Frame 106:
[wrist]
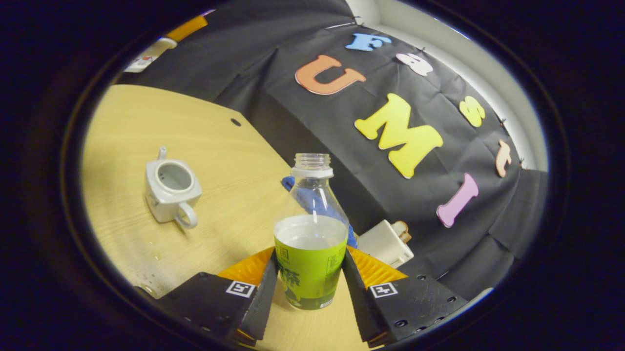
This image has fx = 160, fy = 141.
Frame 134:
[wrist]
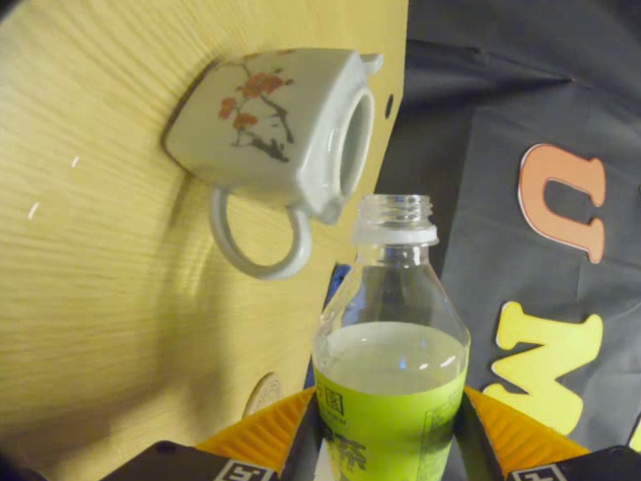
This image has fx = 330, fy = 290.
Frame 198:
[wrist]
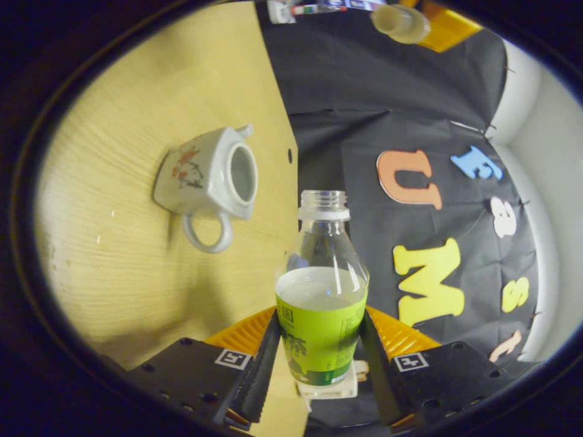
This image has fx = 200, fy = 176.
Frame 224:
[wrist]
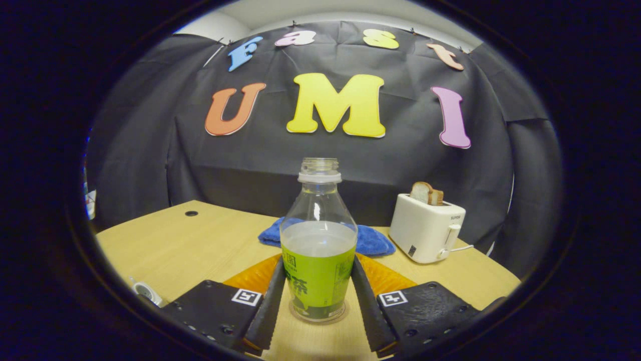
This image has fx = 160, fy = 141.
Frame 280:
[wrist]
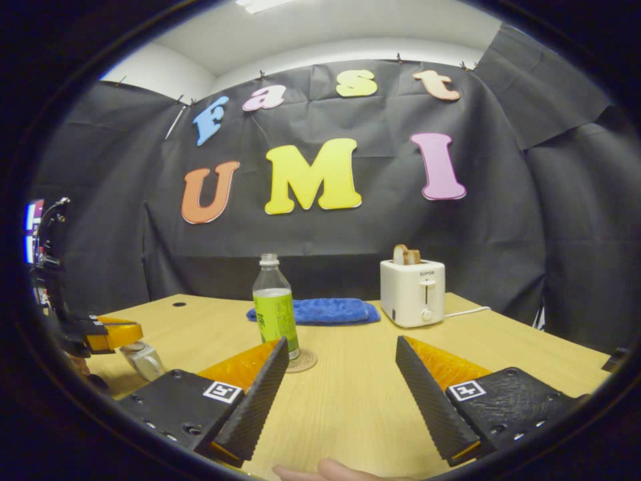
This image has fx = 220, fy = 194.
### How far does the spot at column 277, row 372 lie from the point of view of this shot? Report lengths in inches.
It's roughly 4.3 inches from the lens.

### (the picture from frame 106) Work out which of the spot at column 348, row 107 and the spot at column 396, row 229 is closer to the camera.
That's the spot at column 396, row 229.

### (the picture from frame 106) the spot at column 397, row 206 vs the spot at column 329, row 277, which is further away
The spot at column 397, row 206, it's more distant.

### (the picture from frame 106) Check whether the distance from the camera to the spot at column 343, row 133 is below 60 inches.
Yes

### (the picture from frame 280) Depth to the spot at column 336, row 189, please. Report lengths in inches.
That's 28.8 inches.

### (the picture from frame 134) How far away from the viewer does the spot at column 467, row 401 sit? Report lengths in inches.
4.3 inches.

